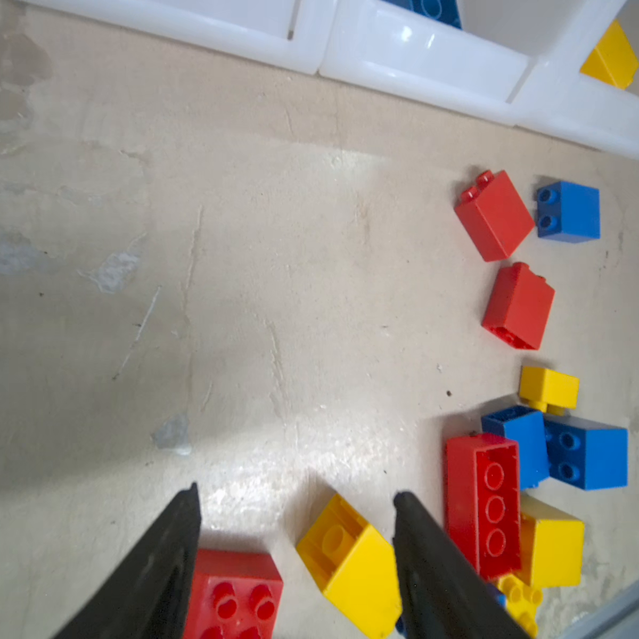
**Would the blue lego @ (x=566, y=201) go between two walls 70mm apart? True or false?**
true

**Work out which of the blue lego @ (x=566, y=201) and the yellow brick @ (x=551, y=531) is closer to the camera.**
the yellow brick

